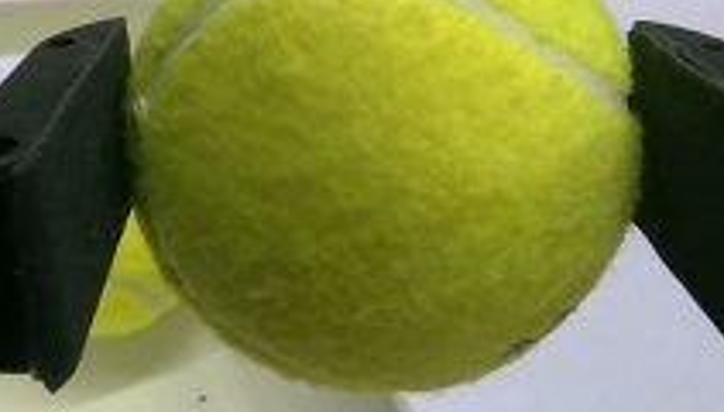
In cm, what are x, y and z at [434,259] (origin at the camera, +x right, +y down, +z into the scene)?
(0.8, 0.6, 8.1)

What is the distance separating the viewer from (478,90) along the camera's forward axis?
0.254ft

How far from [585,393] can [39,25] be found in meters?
0.23

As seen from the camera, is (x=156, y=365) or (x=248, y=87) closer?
(x=248, y=87)

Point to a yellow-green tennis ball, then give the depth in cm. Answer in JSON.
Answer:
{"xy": [386, 132], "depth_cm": 7.7}

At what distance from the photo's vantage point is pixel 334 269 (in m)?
0.08

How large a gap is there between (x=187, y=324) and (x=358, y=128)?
0.660ft

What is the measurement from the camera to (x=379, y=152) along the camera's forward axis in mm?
78

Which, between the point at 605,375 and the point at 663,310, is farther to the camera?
the point at 663,310

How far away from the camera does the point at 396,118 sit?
0.253 ft

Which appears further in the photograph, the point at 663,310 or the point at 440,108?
the point at 663,310

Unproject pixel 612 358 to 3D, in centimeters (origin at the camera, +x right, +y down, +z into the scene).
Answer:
(9.7, 5.9, 30.1)

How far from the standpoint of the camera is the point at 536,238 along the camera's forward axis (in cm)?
8.4

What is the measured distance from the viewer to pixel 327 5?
0.07m

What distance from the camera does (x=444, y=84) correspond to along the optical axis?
0.08 m

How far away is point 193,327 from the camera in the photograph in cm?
26.3

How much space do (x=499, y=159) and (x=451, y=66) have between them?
11 mm

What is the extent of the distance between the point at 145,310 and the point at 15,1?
0.338 feet
